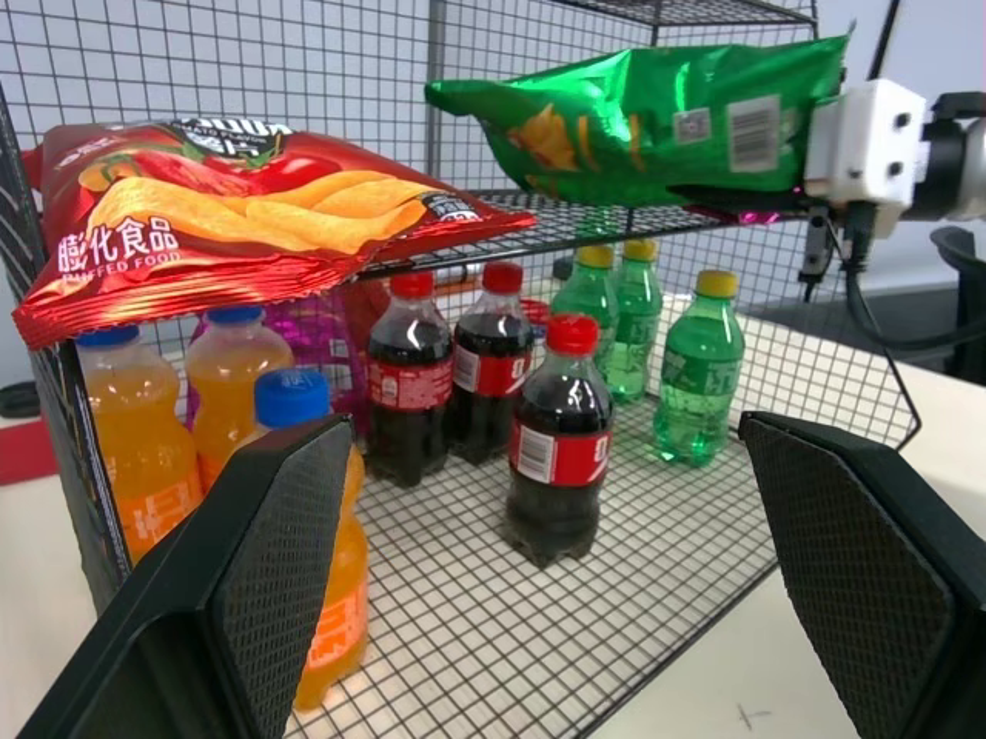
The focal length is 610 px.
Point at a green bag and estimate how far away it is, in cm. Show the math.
Pixel: (613, 130)
Edges: (635, 50), (644, 204)
Size in pixels = sqrt((644 - 635)^2 + (204 - 50)^2) = 154 px
Real size: about 7.6 cm
Distance from the camera = focal length * real size / size in pixels = 610 * 7.6 / 154 = 30.1 cm
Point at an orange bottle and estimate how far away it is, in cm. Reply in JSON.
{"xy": [131, 385], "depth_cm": 29.0}
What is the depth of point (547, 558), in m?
0.372
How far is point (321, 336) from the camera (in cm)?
47.3
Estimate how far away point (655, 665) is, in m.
0.314
